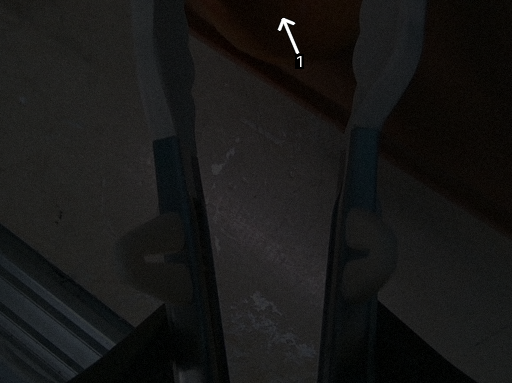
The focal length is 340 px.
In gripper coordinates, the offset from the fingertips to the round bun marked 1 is 4 millimeters to the right, 73 millimeters up and 71 millimeters forward.
